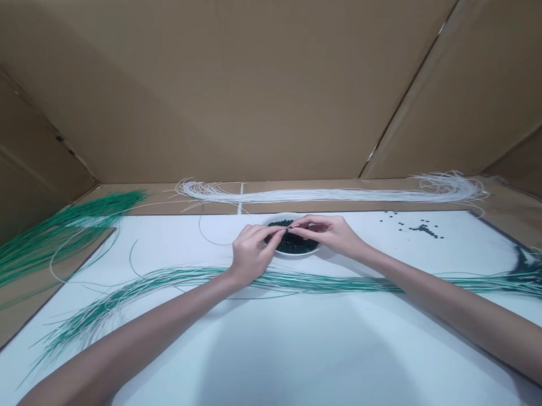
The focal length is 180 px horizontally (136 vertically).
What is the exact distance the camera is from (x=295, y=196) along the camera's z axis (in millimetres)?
466

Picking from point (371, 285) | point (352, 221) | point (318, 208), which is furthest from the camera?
point (318, 208)

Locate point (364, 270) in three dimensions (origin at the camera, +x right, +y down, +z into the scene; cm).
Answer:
(15.0, 14.6, 30.8)

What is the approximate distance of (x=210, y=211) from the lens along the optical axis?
1.365ft

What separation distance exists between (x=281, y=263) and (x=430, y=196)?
430 millimetres

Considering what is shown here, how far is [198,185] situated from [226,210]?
0.159 meters

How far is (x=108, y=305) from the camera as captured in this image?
23.1cm

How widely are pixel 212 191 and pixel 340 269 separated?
0.373 meters

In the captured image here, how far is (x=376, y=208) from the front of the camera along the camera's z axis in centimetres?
44.4

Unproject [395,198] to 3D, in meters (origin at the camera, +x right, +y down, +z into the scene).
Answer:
(0.303, -0.015, 0.472)

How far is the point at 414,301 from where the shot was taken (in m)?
0.251

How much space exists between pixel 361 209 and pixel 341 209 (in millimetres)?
44

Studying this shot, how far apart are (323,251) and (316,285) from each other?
3.25 inches

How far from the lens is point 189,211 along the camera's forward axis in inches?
16.19

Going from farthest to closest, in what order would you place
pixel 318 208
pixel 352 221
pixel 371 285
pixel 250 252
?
pixel 318 208 → pixel 352 221 → pixel 371 285 → pixel 250 252

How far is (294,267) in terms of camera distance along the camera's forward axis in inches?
12.04

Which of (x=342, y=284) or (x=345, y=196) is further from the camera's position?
(x=345, y=196)

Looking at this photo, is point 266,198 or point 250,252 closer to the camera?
point 250,252

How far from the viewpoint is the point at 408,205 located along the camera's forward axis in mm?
457

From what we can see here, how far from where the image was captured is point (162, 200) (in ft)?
1.437

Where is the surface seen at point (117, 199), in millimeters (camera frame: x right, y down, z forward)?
(-402, -13, 428)

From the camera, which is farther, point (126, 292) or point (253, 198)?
point (253, 198)

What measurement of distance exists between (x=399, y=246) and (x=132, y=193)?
63.8 centimetres
